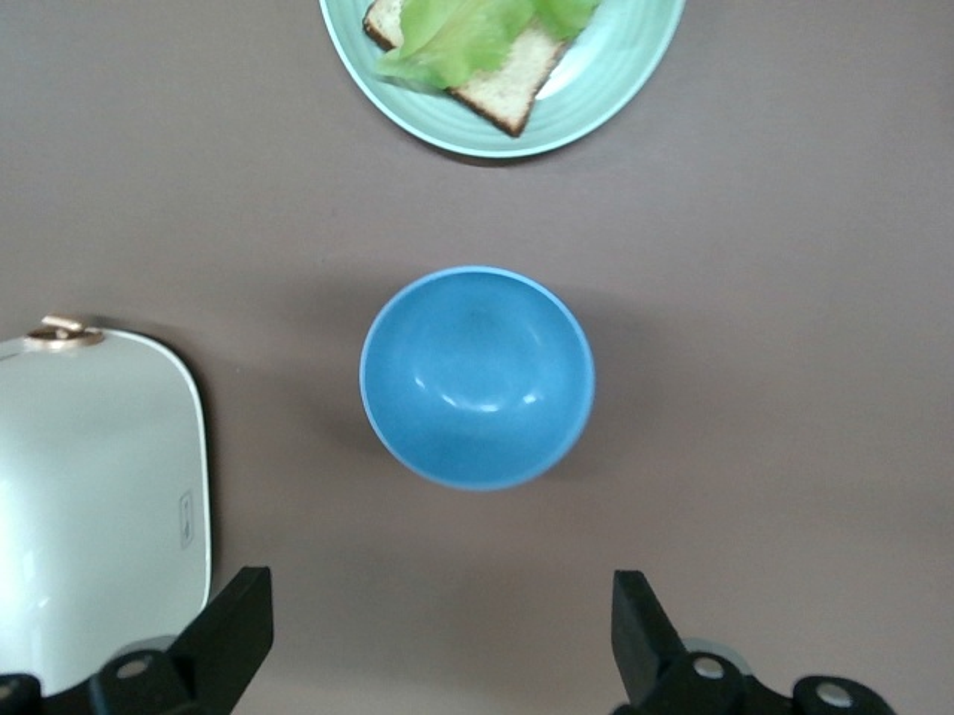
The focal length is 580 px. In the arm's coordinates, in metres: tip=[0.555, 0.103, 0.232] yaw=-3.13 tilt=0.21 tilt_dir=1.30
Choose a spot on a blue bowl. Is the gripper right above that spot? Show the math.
Blue bowl: pixel (479, 379)
Spot straight below the gripper: (485, 361)
Offset right in the image ~ -0.004 m
Offset up in the image ~ -0.011 m
Image right, in the arm's axes = (cos(yaw), sin(yaw)) = (cos(-3.13), sin(-3.13)) = (-1.000, -0.012)
Image up, in the arm's axes = (-sin(yaw), cos(yaw)) = (0.012, -1.000)
Move = offset right * image right + offset up * image up = -0.004 * (-1.000, -0.012) + (-0.011) * (0.012, -1.000) = (0.004, 0.011) m
New position = tip + move = (0.555, 0.103) + (0.004, 0.011) = (0.559, 0.114) m
Length of the move = sqrt(0.004**2 + 0.011**2) = 0.012 m
Lined up (within 0.02 m)? 0.012 < 0.02, so yes
